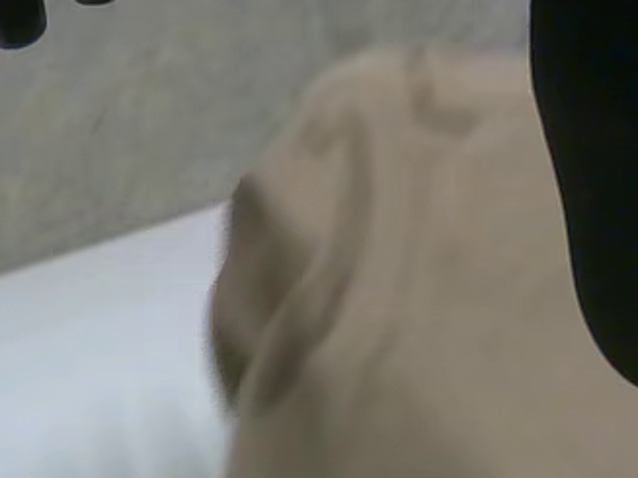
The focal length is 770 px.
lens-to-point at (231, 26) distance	663 mm
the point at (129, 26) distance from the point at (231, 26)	87 mm
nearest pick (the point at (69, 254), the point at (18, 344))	The point at (18, 344)
